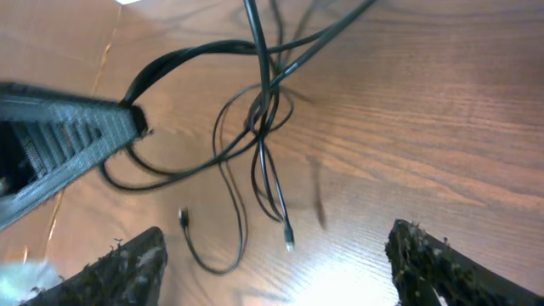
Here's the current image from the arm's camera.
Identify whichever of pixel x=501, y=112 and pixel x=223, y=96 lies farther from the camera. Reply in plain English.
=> Pixel x=223, y=96 is farther.
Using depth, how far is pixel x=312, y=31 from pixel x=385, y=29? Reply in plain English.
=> Just about 11 cm.
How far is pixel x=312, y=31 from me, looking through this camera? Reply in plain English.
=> I'd say 43 cm.
